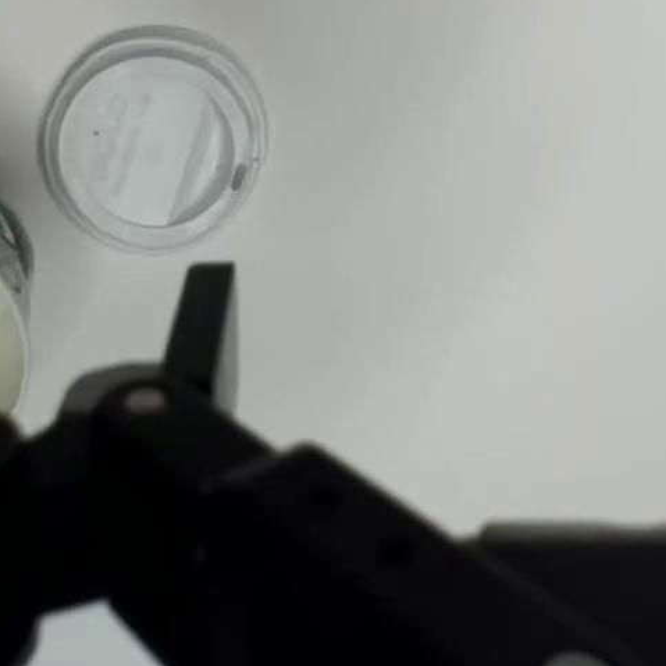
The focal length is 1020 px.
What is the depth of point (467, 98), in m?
0.428
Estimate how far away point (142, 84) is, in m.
0.405
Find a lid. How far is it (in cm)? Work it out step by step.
Location: (157, 110)
Edge pixels: (96, 235), (213, 41)
Span in pixels = sqrt((213 - 96)^2 + (235 - 41)^2) = 227 px
Actual span ≈ 9.3 cm
Depth = focal length * actual span / span in pixels = 1020 * 9.3 / 227 = 41.8 cm
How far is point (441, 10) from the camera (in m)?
0.416
